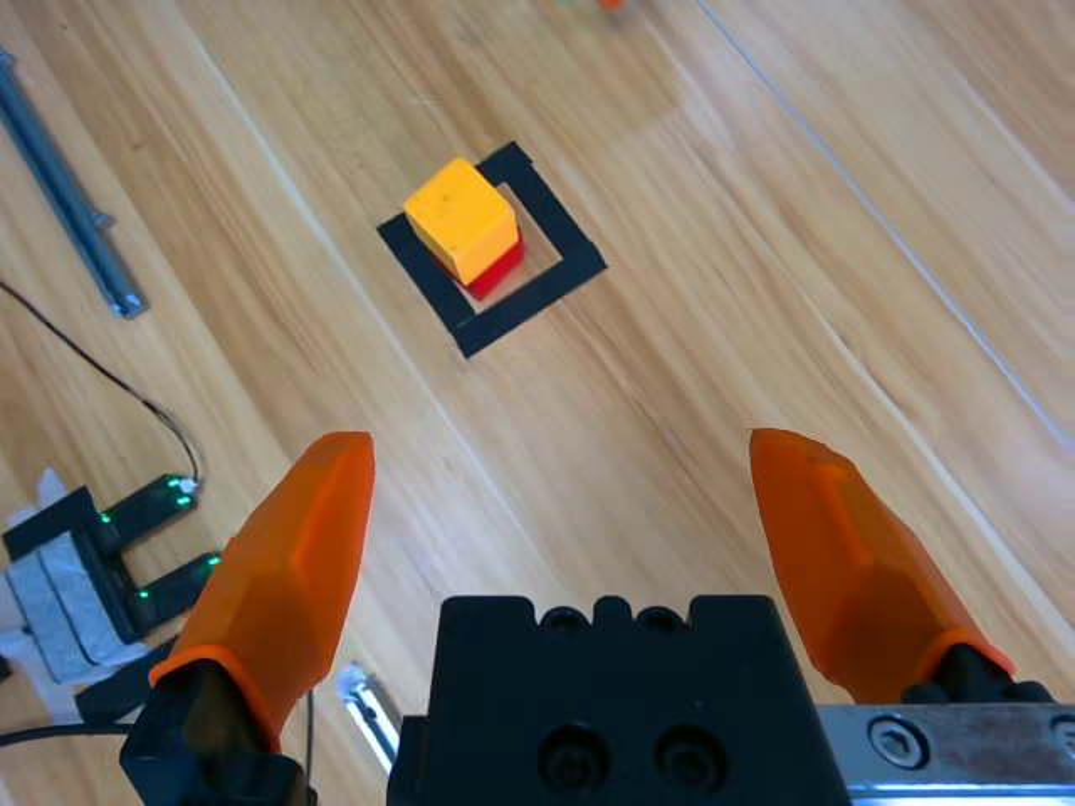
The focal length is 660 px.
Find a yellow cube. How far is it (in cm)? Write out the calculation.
Location: (461, 217)
Opposite edges: (428, 181), (498, 258)
Span in pixels = √((498 − 428)² + (258 − 181)²) = 104 px
Physical span ≈ 5.2 cm
Depth = focal length × physical span / span in pixels = 660 × 5.2 / 104 = 33.0 cm
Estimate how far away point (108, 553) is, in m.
0.37
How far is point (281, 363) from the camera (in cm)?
39.4
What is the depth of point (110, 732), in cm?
35.9
